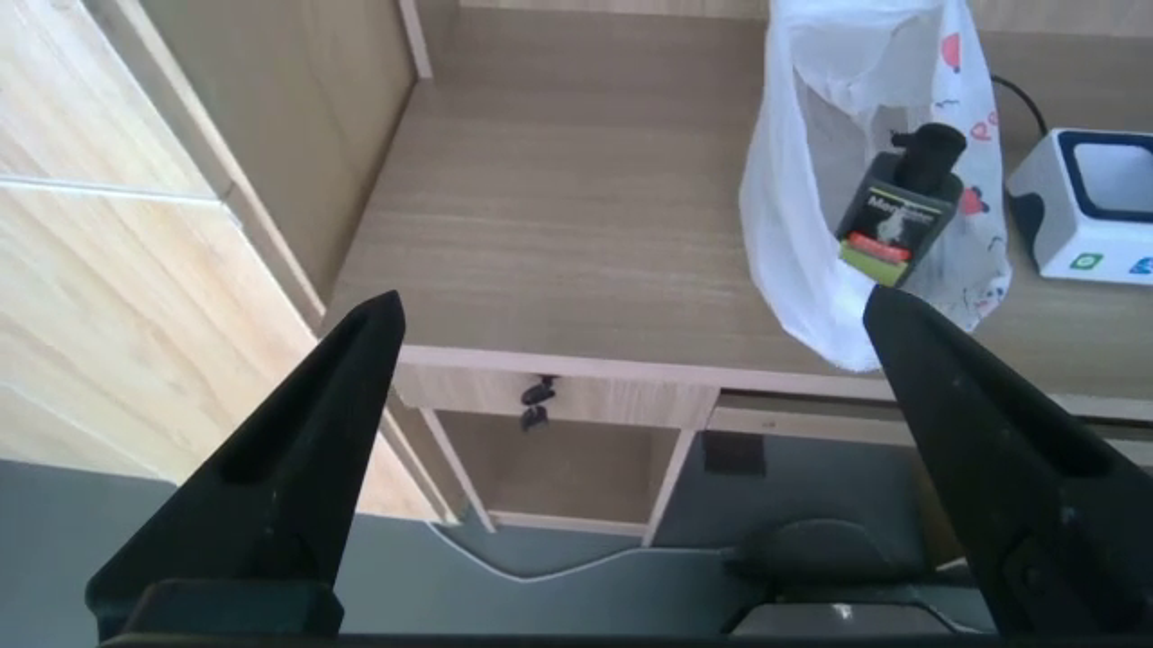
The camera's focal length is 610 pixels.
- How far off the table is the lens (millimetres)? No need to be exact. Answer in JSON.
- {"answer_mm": 376}
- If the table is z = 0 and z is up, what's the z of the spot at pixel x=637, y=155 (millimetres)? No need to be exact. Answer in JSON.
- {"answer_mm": 0}
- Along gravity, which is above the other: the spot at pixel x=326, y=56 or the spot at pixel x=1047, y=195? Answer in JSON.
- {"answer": "spot at pixel x=326, y=56"}
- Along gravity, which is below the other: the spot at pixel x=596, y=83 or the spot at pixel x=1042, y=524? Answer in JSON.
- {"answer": "spot at pixel x=596, y=83"}
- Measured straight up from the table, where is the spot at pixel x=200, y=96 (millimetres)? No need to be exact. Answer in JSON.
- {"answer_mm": 167}
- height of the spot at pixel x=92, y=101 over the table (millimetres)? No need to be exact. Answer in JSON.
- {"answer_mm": 174}
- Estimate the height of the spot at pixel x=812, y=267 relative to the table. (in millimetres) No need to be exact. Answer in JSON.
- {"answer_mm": 83}
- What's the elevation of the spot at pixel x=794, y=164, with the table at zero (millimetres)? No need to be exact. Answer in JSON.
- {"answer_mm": 109}
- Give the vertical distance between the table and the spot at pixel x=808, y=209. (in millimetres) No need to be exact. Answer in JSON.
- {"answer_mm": 104}
